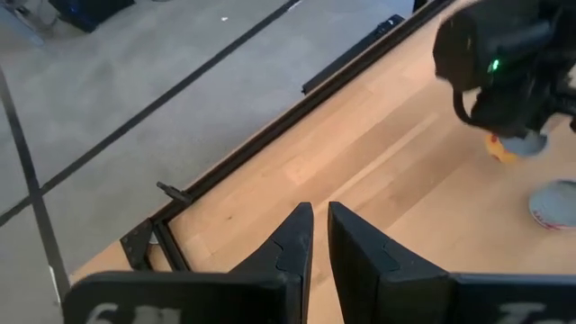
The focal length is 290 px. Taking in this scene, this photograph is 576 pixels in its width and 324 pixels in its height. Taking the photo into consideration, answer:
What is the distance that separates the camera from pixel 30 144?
1.944 m

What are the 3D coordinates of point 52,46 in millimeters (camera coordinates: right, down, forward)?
(-1963, -980, 2375)

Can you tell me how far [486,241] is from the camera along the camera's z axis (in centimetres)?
40.1

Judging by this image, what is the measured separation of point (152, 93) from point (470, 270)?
2001 mm

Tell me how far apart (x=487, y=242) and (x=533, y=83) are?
0.756ft

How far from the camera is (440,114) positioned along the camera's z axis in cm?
48.9

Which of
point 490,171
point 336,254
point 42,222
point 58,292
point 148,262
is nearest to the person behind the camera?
point 336,254

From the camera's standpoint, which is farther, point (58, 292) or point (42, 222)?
point (42, 222)

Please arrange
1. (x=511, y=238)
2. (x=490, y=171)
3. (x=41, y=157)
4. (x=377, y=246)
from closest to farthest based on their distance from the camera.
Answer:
(x=377, y=246) → (x=511, y=238) → (x=490, y=171) → (x=41, y=157)

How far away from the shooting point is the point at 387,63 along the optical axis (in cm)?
55.2

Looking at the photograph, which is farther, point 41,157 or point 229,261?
point 41,157

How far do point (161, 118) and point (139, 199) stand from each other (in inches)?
20.62

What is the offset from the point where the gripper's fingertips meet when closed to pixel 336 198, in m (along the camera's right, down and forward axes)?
(0.064, 0.035, 0.362)

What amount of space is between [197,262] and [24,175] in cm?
206.1

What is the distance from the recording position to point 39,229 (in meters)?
1.635

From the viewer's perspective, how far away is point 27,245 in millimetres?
1607

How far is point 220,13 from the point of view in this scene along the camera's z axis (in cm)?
210.6

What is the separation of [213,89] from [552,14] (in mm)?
1761

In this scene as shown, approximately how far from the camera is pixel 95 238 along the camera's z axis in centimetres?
152.8

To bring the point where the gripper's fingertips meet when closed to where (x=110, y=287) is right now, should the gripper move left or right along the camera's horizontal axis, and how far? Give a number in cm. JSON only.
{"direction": "left", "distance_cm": 3.2}

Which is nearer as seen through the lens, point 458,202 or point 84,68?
point 458,202

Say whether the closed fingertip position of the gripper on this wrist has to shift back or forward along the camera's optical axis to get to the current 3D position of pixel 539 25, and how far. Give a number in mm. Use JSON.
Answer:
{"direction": "forward", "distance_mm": 112}

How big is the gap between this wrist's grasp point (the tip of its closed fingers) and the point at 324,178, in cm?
38.2

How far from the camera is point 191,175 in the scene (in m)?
1.568

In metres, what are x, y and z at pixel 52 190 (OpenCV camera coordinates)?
(-1.433, 0.153, 1.734)

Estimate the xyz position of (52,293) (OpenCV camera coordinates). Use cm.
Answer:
(-119.9, 64.9, 145.1)

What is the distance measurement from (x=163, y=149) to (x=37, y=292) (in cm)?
94.8
